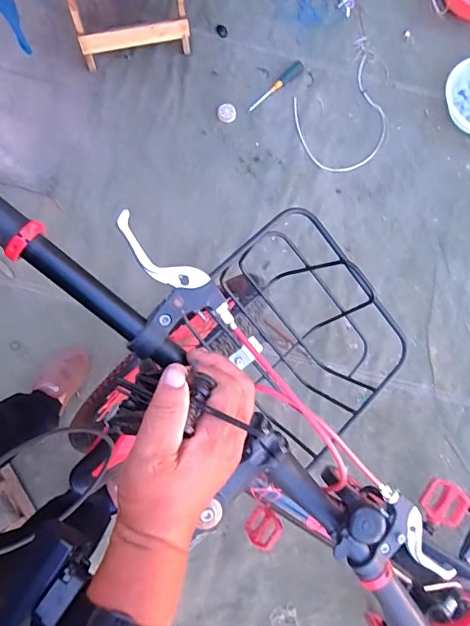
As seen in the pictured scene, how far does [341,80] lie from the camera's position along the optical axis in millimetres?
1285

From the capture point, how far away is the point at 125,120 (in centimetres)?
131.6

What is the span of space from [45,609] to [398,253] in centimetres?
118.1

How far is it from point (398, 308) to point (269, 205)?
453 millimetres

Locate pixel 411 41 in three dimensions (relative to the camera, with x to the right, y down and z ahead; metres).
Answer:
(0.505, -0.776, 1.278)

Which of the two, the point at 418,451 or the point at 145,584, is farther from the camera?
the point at 418,451

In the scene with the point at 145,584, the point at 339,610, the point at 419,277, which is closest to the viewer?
the point at 145,584

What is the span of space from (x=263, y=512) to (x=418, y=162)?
1.011 meters

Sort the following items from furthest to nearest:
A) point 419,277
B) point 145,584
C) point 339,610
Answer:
point 419,277 → point 339,610 → point 145,584

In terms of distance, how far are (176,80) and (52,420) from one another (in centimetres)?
100.1

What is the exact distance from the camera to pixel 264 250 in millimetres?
1246

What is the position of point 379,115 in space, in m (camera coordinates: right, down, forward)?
(0.412, -0.565, 1.277)

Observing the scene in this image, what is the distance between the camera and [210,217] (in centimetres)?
124.8

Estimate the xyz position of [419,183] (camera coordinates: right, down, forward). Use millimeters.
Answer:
(519, -364, 1256)

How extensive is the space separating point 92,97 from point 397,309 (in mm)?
1072

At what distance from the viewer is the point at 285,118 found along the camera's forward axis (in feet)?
4.188

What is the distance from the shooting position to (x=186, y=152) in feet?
4.255

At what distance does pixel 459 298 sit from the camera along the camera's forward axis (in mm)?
1215

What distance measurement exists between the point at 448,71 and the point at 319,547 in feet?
4.353

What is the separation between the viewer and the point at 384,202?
4.121ft

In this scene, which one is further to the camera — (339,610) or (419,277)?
(419,277)

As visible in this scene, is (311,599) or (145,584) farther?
(311,599)

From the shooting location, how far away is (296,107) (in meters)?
1.274
